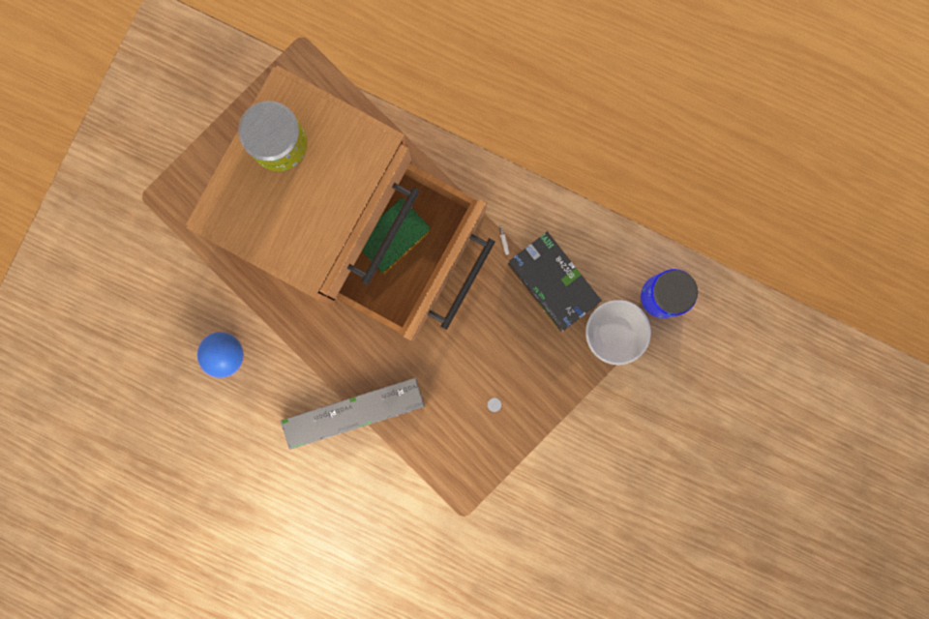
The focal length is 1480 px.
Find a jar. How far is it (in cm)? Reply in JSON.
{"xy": [669, 293], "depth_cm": 203.9}
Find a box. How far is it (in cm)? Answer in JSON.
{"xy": [352, 413], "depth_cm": 213.9}
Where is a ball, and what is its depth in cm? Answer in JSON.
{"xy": [220, 354], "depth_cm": 211.4}
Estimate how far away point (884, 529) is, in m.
2.172
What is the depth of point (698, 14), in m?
2.856
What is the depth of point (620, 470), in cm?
217.5
